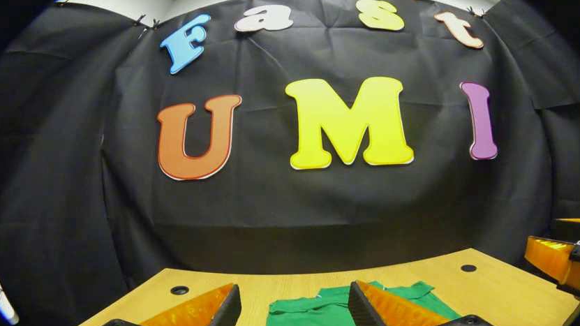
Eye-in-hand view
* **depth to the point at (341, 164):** 58.0 cm
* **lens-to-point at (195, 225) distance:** 59.1 cm
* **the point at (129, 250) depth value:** 59.6 cm
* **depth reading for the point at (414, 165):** 54.5 cm
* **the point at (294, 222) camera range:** 56.7 cm
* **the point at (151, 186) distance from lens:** 61.5 cm
